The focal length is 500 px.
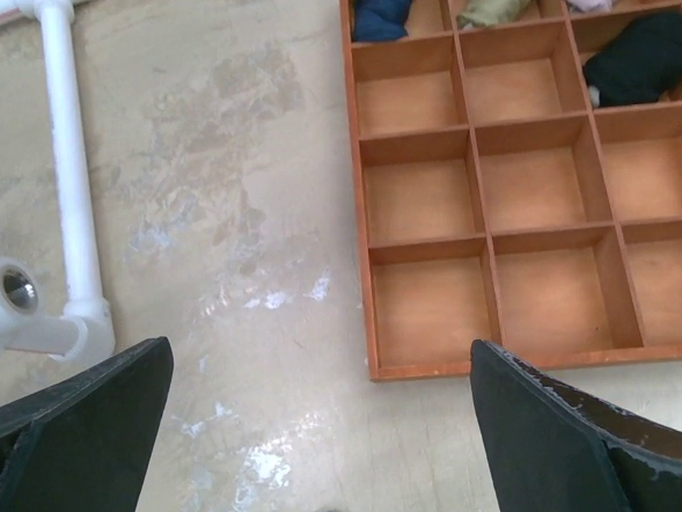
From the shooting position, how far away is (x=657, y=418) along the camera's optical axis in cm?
33.6

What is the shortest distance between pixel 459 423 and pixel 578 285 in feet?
0.441

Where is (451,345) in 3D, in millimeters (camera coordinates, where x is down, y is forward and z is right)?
(66, 366, 81)

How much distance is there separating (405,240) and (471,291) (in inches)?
2.68

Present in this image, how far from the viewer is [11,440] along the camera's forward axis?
0.076m

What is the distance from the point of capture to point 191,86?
46.6 cm

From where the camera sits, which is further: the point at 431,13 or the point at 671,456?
the point at 431,13

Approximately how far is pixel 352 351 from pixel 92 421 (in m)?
0.285

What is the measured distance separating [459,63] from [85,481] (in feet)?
1.224

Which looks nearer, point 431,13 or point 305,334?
point 305,334

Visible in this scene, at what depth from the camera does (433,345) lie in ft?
1.204

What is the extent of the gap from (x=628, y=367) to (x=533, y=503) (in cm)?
29.9

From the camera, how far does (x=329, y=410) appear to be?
365 mm

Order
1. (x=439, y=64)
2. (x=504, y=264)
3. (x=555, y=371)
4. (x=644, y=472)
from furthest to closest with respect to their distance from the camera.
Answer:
(x=439, y=64), (x=504, y=264), (x=555, y=371), (x=644, y=472)

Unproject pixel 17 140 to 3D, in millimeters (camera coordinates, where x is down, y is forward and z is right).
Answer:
(-109, 473, -307)

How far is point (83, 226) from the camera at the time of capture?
1.344ft

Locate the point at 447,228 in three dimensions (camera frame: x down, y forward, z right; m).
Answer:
(-0.021, 0.391, 0.083)

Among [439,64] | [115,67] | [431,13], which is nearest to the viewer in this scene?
[439,64]

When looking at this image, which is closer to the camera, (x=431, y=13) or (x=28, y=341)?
(x=28, y=341)

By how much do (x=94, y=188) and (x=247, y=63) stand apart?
17.9cm

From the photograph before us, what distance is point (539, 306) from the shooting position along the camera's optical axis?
366 millimetres

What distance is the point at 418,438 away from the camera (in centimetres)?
35.1

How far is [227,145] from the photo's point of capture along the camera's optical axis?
1.448ft
